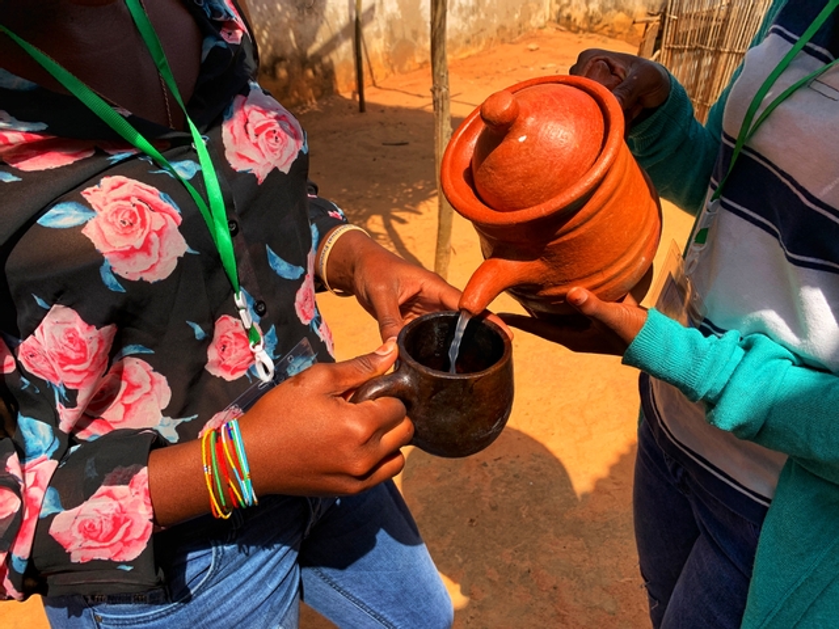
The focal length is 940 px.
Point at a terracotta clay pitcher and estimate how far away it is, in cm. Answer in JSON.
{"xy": [551, 197], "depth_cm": 68.0}
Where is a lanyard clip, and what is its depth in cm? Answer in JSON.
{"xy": [254, 345], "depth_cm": 73.4}
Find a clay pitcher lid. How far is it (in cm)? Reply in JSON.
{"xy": [535, 144], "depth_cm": 68.5}
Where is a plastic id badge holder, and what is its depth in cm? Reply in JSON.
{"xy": [281, 375], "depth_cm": 76.7}
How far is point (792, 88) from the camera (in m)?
0.64
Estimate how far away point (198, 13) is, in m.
0.73
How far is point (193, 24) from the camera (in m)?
0.73
